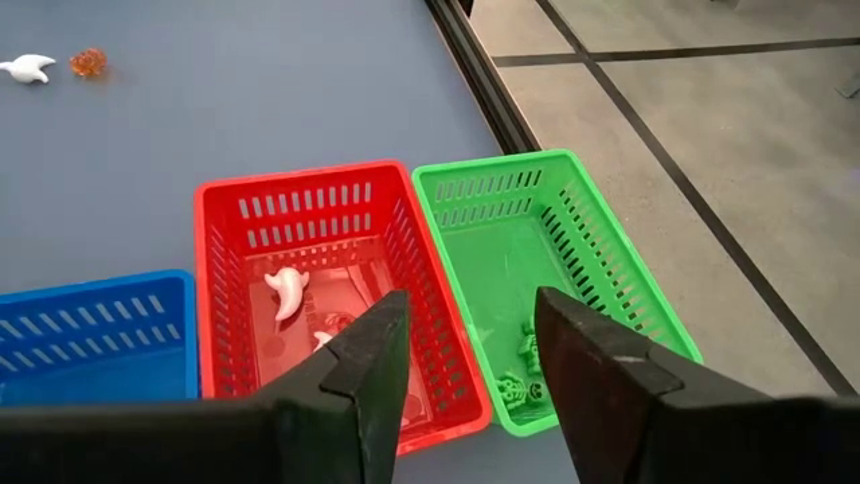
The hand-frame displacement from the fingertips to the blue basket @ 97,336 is 0.171m to the left, 0.061m down and 0.085m forward.
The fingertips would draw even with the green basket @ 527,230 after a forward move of 0.201m.
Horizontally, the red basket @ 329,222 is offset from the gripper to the left.
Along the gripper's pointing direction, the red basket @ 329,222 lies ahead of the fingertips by 0.162m.
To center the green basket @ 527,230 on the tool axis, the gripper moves 0.061m to the right and 0.047m down.
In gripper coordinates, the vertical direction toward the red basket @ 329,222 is down.
